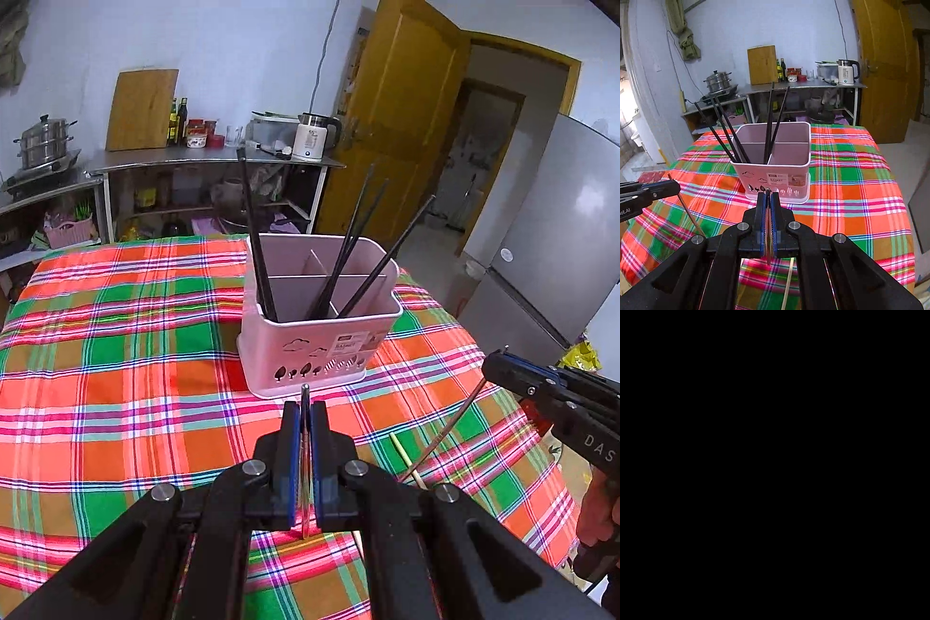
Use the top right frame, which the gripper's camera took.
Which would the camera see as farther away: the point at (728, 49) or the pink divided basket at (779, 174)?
The farther one is the point at (728, 49).
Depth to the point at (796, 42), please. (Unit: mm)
It's about 1252 mm away.
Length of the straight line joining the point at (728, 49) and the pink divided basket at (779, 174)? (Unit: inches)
About 68.3 in, straight-line.
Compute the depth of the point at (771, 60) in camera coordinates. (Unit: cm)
It's 135.2 cm away.
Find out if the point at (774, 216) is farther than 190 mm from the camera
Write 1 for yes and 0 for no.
0
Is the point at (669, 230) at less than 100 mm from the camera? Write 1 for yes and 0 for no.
0
